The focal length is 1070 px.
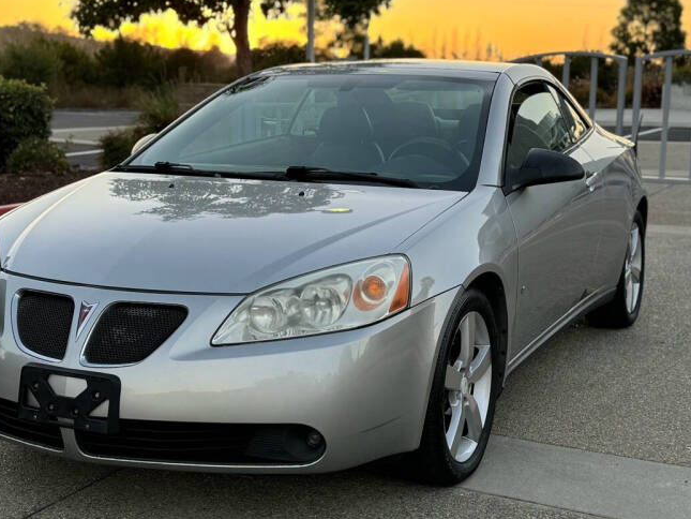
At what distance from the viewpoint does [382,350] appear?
336 cm

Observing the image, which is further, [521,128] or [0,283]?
[521,128]

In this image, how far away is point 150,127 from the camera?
16.1m

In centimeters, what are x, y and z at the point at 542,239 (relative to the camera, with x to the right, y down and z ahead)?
(85, -9, 461)

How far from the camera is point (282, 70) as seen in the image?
545cm

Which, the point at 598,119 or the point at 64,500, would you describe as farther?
the point at 598,119

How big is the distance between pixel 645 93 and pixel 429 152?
38765mm

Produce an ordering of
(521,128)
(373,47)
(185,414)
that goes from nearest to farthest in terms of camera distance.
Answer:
(185,414) → (521,128) → (373,47)

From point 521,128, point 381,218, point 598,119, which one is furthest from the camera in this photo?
point 598,119

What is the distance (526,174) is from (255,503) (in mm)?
1750

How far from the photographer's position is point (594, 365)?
561 cm

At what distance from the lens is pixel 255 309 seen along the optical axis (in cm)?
332

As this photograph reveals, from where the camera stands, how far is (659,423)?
4682 mm

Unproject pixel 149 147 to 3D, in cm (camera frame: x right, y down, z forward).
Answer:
(-93, -53, 506)

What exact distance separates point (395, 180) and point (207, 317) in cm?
130

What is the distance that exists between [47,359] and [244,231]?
799 millimetres

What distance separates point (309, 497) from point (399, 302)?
0.83 metres

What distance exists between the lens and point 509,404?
493cm

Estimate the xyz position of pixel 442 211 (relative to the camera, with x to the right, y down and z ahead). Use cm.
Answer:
(36, -17, 391)

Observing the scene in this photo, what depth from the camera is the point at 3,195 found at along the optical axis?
1128 centimetres

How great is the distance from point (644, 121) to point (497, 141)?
101 feet

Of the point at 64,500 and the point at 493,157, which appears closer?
the point at 64,500

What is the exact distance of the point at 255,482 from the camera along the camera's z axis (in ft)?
12.7
